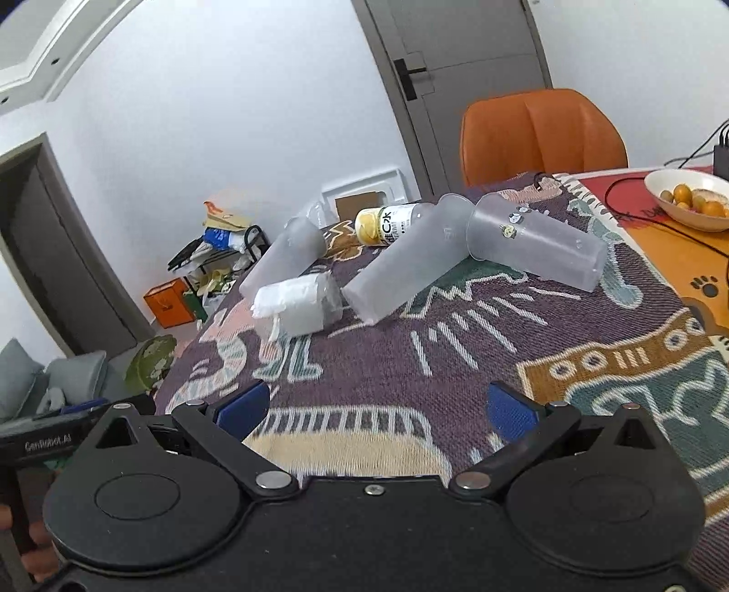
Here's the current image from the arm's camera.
### Give me the difference in range between pixel (502, 86) and pixel (292, 302), the first being farther. In m, please. Just the number.
0.978

### Give me the difference in range between pixel (330, 269) and pixel (554, 316), the first being farther. In m, please. Just the number.
0.223

### Give me the difference in range between pixel (494, 46) and pixel (341, 433), the first being farther. In m, please. Just the number.
0.959

### What is the distance between the camera and pixel (223, 220), in m? Just the number.
1.798

### Kindly provide the distance between pixel (223, 220) and pixel (341, 433). In m, please. Just the number.
1.845

